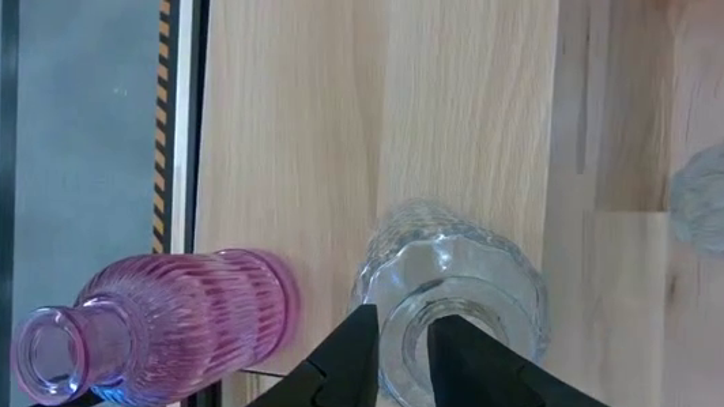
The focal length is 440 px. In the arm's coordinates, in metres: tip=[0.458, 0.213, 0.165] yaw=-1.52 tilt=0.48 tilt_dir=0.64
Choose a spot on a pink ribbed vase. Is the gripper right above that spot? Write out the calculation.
Pink ribbed vase: pixel (162, 327)
Going straight down, the gripper lands at: (409, 325)
Error right in the picture: about -0.093 m
Error up in the picture: about -0.006 m
Picture right, in the arm's axes = (cos(yaw), sin(yaw)) = (cos(-1.52), sin(-1.52)) = (0.051, -0.999)
Picture up, in the arm's axes = (-sin(yaw), cos(yaw)) = (0.999, 0.051)
Move = error right * picture right + error up * picture up = -0.093 * (0.051, -0.999) + (-0.006) * (0.999, 0.051) = (-0.011, 0.093) m
Goal = tip + move = (0.458, 0.213) + (-0.011, 0.093) = (0.447, 0.306) m
Distance to move = sqrt((-0.011)^2 + 0.093^2) = 0.094 m
Lined up (within 0.02 m)? 0.094 >= 0.02, so no
